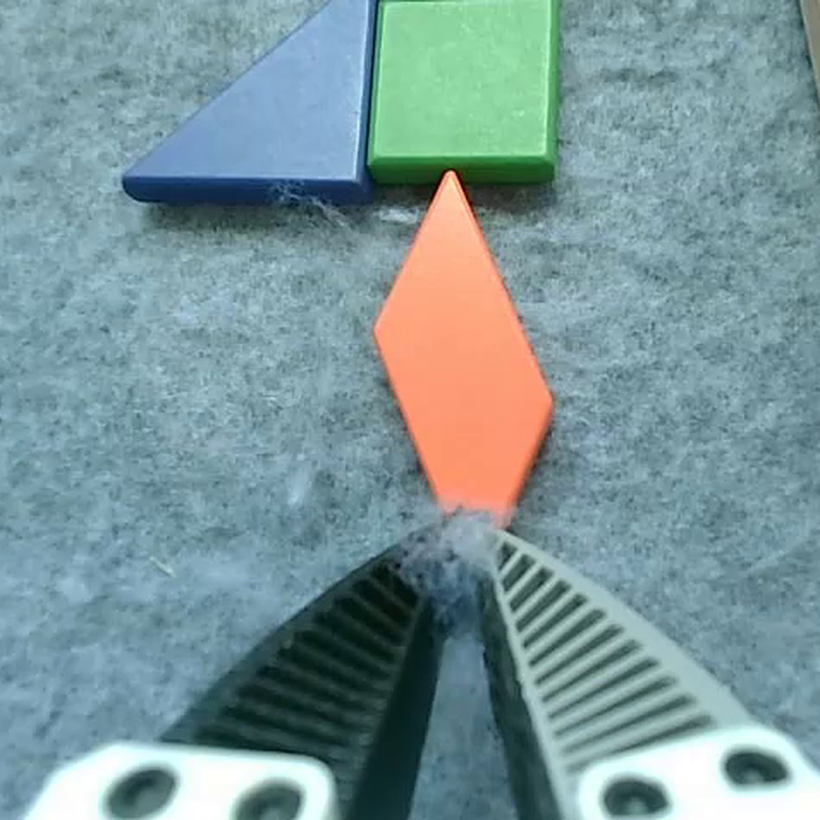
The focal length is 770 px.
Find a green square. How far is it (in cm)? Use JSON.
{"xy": [466, 85], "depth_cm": 14.2}
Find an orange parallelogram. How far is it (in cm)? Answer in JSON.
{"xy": [463, 370], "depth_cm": 13.3}
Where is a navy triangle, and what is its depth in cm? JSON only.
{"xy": [281, 129], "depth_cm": 14.4}
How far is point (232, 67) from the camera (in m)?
0.156
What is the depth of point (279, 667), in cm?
9.3
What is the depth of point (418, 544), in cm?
12.1
